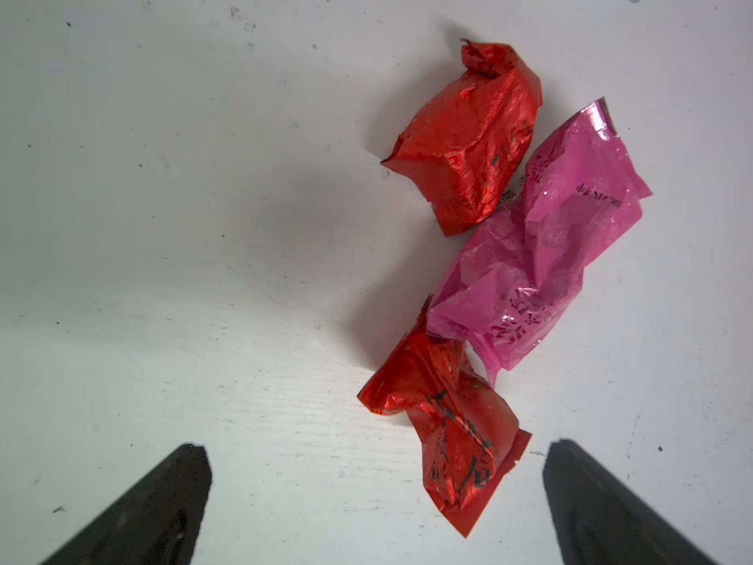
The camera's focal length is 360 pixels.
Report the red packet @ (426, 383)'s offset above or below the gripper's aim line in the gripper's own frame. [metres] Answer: 0.021 metres down
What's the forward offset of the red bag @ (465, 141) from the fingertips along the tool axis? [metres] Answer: roughly 0.092 metres
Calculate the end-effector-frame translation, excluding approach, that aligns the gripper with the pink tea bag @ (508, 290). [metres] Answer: 0.053 metres right; 0.009 metres up
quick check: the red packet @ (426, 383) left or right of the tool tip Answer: right
